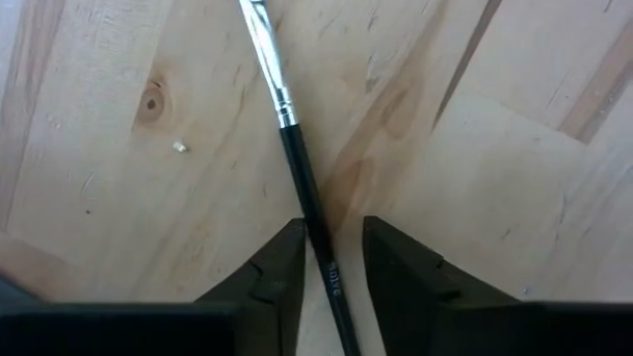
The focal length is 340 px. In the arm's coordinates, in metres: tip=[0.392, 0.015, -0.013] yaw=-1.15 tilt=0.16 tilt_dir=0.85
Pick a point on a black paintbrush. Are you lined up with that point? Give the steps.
Black paintbrush: pixel (302, 179)
Going straight down, the gripper lands at: (334, 230)
Offset right in the picture: about -0.010 m
Offset up in the picture: about 0.017 m
Picture right, in the arm's axes = (cos(yaw), sin(yaw)) = (cos(-1.15), sin(-1.15)) = (0.408, -0.913)
Picture up, in the arm's axes = (-sin(yaw), cos(yaw)) = (0.913, 0.408)
Move = offset right * picture right + offset up * picture up = -0.010 * (0.408, -0.913) + 0.017 * (0.913, 0.408) = (0.011, 0.016) m
Target = tip + move = (0.392, 0.015) + (0.011, 0.016) = (0.403, 0.031) m
Length of the move = sqrt(0.011^2 + 0.016^2) = 0.019 m
Lined up (within 0.02 m)? 0.019 < 0.02, so yes
